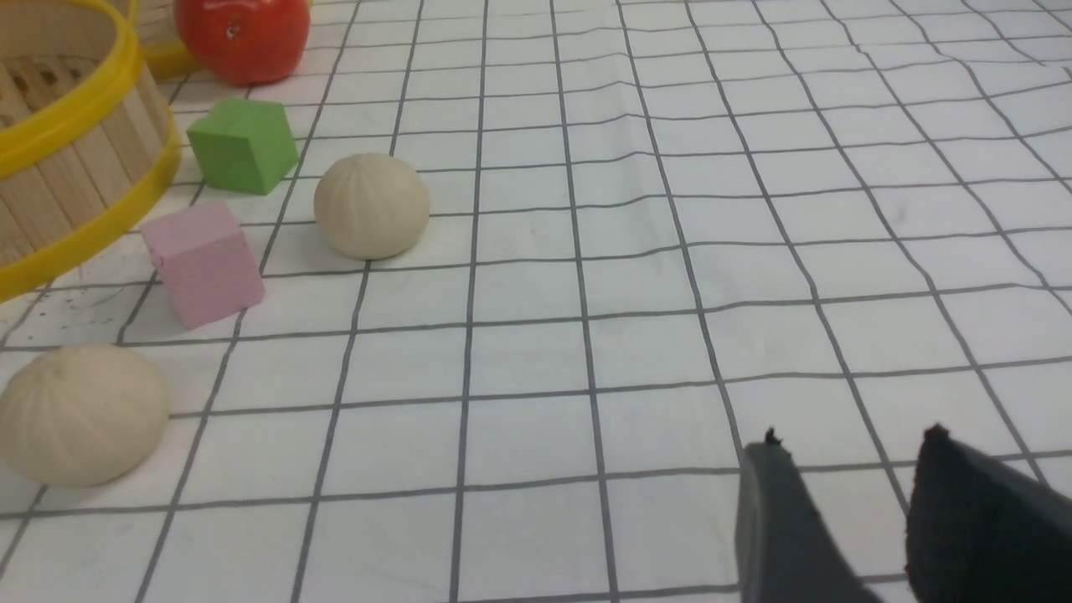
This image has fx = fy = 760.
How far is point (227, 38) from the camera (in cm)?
43.9
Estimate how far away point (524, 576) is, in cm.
23.3
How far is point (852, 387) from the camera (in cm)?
28.1
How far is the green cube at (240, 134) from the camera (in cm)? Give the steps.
Physical size ~ 5.3 cm
Opposite edges: (228, 99), (260, 194)
Size in pixels = sqrt((260 - 228)**2 + (194 - 99)**2) = 100 px
Depth = focal length * physical size / size in pixels = 760 * 5.3 / 100 = 40.3 cm
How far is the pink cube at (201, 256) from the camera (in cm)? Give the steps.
Physical size ~ 4.7 cm
Opposite edges: (182, 210), (226, 316)
Size in pixels = sqrt((226 - 182)**2 + (316 - 210)**2) = 115 px
Depth = focal length * physical size / size in pixels = 760 * 4.7 / 115 = 31.1 cm
